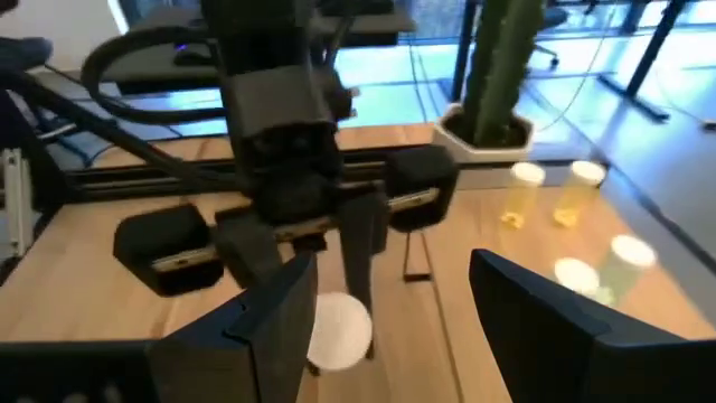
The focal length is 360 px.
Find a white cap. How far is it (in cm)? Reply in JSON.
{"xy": [341, 336], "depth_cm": 13.1}
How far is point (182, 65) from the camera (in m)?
0.849
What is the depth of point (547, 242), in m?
0.329
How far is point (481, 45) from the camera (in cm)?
40.8
